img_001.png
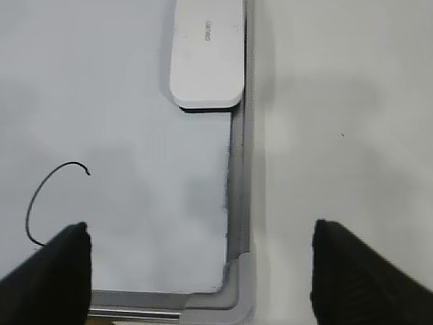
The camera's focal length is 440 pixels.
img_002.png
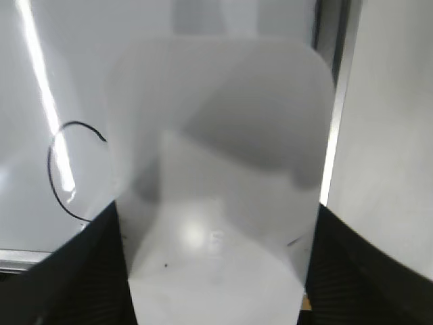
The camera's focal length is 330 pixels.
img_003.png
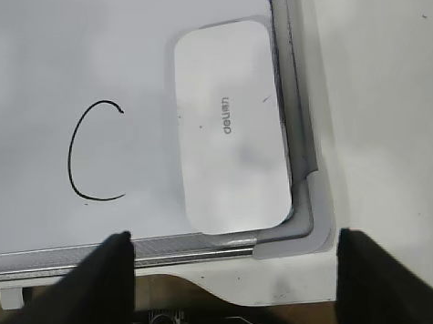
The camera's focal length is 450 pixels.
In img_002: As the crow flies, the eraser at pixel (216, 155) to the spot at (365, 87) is 4.2 inches.
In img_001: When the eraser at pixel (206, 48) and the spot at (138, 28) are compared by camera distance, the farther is the spot at (138, 28).
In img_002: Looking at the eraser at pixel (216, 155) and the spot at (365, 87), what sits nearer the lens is the eraser at pixel (216, 155).
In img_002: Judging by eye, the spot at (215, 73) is 3.6 inches from the camera.
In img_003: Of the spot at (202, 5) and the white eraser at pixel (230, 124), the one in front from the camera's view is the white eraser at pixel (230, 124).
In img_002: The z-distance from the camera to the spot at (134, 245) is 4.1 inches.
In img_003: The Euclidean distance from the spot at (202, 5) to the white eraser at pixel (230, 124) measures 4.2 inches.
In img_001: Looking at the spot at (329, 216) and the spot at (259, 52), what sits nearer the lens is the spot at (329, 216).
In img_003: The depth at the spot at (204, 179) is 10.0 inches.
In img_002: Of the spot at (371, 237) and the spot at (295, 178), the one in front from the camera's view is the spot at (295, 178).
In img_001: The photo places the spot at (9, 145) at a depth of 13.9 inches.
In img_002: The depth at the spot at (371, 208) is 8.0 inches.
